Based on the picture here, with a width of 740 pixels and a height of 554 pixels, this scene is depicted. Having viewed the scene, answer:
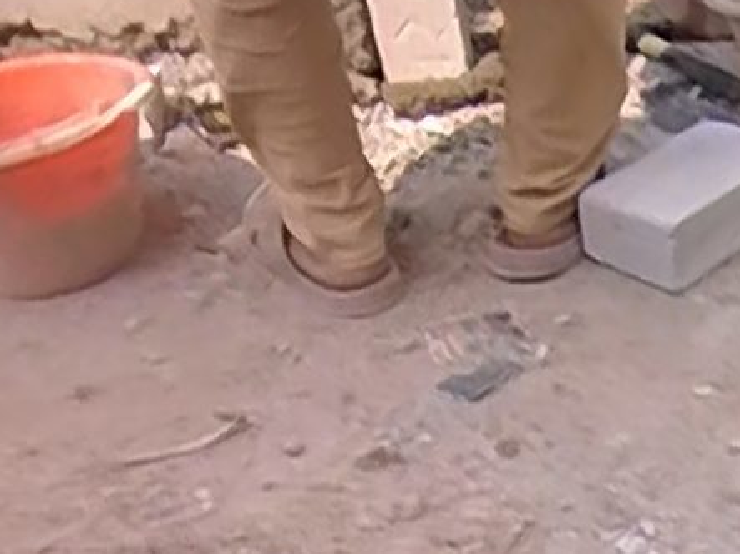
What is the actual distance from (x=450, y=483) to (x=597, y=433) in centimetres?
13.1

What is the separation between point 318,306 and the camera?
50.57 inches

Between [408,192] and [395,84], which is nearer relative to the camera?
[408,192]

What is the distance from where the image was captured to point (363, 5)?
1.785 meters

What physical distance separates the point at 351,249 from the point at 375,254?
2.6 centimetres

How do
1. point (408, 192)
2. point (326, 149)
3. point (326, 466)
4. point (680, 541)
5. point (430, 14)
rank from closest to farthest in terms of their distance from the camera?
point (680, 541) → point (326, 466) → point (326, 149) → point (408, 192) → point (430, 14)

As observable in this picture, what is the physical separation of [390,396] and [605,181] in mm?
321

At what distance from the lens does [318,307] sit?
1284 mm

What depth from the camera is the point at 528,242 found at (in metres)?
1.263

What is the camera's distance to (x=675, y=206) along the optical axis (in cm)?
119.5

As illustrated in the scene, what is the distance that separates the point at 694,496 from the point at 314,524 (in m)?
0.296

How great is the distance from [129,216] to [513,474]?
61.9 cm

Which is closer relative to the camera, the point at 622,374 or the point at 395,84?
the point at 622,374

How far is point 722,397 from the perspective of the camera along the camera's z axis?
1051mm

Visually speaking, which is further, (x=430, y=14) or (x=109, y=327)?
(x=430, y=14)

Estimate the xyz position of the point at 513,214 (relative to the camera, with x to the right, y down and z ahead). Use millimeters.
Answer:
(143, -62, 1254)

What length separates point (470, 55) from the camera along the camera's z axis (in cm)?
187.3

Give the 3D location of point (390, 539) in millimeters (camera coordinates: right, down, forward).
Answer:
(16, 201, 979)

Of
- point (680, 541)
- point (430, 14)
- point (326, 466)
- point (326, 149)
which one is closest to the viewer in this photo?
point (680, 541)

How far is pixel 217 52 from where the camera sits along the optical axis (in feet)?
3.714

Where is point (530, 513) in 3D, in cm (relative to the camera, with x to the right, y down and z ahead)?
(12.5, 18.4, 98.7)

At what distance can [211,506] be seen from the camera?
104.1 cm

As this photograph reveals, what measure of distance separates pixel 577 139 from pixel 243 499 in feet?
1.529
